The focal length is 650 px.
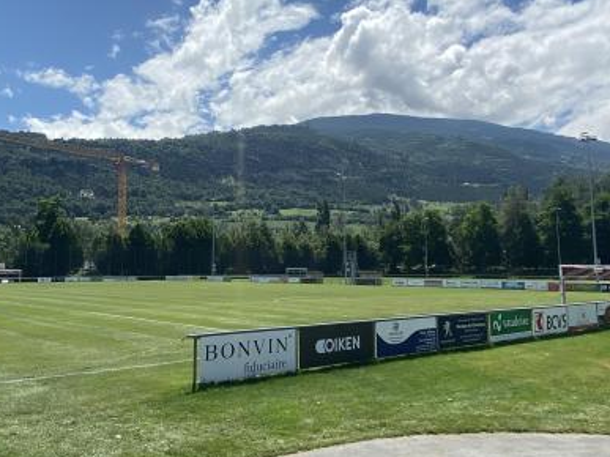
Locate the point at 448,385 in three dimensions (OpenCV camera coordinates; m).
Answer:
(3.95, 4.36, 18.60)

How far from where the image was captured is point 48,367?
2043cm

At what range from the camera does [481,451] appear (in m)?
12.6

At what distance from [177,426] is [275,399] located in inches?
125

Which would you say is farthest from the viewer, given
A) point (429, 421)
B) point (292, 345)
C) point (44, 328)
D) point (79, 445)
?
point (44, 328)

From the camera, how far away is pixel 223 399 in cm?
1574

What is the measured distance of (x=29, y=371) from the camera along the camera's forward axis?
1990cm

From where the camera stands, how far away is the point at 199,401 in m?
15.5

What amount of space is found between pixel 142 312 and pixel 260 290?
108ft

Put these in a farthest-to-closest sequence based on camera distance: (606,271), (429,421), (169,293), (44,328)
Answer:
(169,293) > (606,271) > (44,328) > (429,421)

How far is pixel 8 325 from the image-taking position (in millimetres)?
33341

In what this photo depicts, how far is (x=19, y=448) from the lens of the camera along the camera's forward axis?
1160 cm

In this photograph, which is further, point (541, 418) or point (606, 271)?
point (606, 271)

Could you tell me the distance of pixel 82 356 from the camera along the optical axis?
22648 millimetres

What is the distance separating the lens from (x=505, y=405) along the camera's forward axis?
53.9 feet

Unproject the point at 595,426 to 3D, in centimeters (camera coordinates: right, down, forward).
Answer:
(629, 431, 1489)

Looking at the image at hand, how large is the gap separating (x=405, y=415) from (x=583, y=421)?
3960 mm

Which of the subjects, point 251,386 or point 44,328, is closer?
point 251,386

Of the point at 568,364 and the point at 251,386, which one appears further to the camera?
the point at 568,364

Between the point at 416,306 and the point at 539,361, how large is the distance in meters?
24.5

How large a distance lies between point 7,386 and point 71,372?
246cm

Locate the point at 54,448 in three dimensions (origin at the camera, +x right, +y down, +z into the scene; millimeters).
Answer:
(-4593, 4030, 11673)

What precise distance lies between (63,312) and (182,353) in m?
20.6
